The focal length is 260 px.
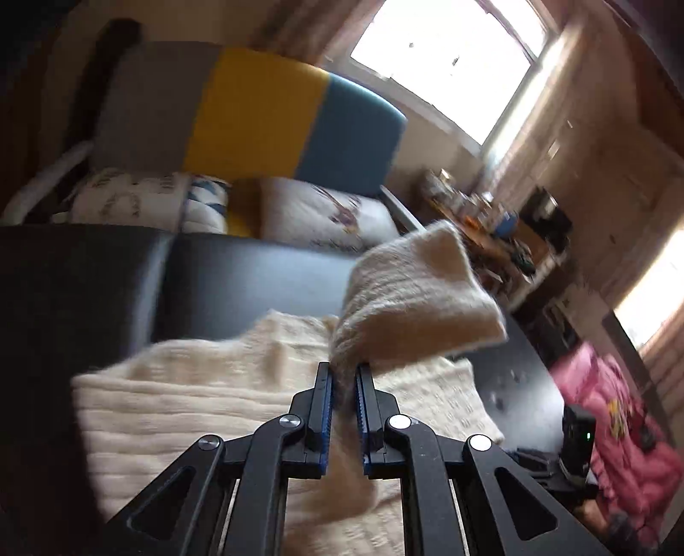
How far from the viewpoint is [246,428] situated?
0.203m

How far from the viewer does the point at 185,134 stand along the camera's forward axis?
1.952 feet

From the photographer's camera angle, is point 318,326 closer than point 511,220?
Yes

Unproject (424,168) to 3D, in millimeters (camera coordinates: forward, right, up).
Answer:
(1344, 483, 769)

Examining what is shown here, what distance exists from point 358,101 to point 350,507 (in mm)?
1076

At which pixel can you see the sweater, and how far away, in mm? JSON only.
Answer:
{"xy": [193, 398], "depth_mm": 198}

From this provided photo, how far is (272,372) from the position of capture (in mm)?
255

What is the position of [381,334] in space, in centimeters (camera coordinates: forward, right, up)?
(11.8, 1.8, -1.6)

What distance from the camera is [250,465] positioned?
5.5 cm

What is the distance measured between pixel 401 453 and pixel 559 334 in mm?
2871

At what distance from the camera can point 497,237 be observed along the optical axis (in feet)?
5.429

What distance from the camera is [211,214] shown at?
588mm

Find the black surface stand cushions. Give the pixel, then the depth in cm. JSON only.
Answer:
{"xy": [249, 274], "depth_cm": 36.4}

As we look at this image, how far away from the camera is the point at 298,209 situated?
29.15 inches

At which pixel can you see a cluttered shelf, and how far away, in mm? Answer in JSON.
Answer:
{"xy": [492, 214], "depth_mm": 1395}

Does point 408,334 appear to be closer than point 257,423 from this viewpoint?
Yes

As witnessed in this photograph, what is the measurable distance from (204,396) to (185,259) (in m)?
0.216

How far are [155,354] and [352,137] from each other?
3.080 feet

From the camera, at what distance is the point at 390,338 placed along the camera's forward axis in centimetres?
11.8

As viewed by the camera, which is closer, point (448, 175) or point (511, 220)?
point (448, 175)
